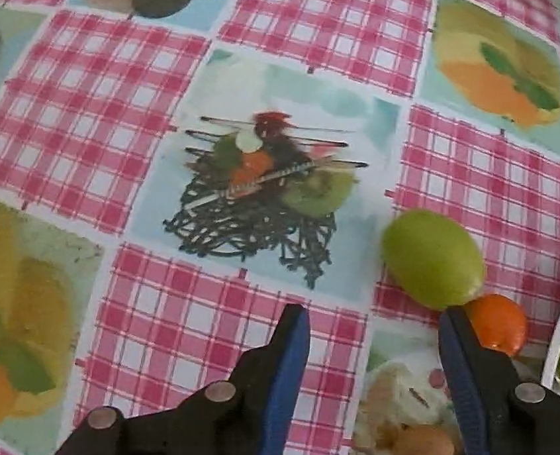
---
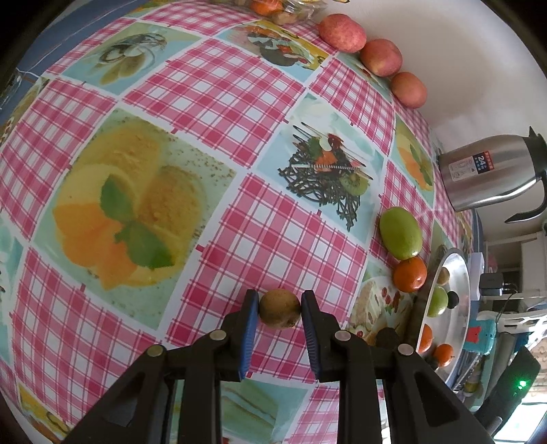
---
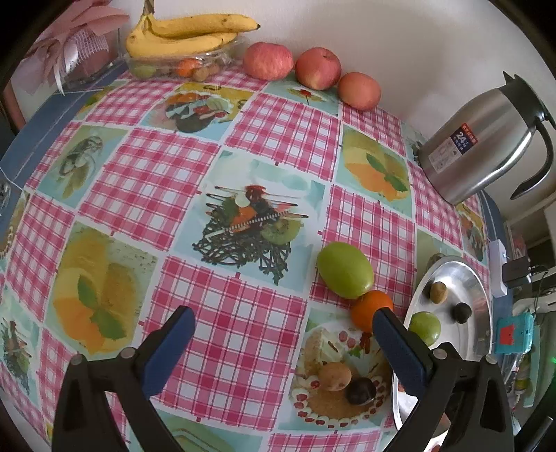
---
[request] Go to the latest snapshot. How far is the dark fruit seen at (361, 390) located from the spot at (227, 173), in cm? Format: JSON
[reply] {"value_cm": 23.6}
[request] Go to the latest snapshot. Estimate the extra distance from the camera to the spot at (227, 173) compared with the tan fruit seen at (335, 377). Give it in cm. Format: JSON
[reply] {"value_cm": 5.6}
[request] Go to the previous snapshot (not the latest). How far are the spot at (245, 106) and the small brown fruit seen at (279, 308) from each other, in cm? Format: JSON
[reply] {"value_cm": 15.3}
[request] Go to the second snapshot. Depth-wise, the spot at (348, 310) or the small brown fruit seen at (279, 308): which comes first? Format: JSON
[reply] {"value": "small brown fruit seen at (279, 308)"}
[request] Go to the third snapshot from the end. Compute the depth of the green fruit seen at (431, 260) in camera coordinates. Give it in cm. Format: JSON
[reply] {"value_cm": 16.1}
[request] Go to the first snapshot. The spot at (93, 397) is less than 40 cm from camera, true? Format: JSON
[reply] {"value": true}
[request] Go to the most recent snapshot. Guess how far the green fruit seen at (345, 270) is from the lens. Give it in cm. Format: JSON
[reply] {"value_cm": 15.5}
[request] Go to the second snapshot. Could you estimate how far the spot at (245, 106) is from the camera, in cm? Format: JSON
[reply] {"value_cm": 14.5}
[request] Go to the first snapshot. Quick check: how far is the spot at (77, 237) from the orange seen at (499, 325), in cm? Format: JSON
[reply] {"value_cm": 20.3}
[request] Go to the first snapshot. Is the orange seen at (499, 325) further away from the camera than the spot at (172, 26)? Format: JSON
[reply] {"value": false}
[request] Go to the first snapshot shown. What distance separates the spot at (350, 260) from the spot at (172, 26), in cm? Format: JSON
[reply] {"value_cm": 17.5}
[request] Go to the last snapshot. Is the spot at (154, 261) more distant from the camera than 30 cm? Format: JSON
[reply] {"value": false}
